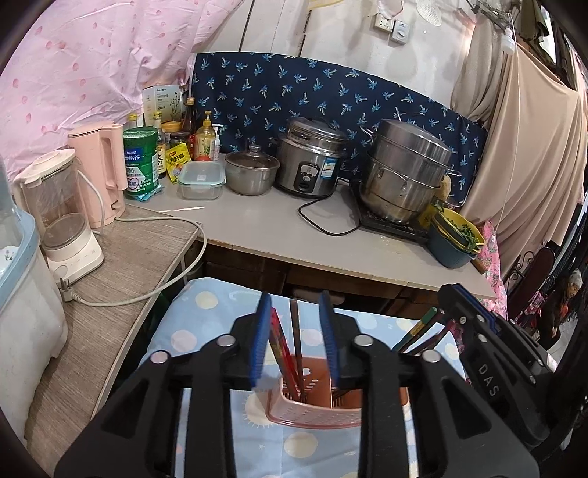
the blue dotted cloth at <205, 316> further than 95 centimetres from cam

No

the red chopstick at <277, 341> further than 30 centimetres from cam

No

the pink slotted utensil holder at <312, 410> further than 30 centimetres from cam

No

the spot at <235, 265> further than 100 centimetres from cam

No

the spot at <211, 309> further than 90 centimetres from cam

No

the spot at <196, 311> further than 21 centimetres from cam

Yes

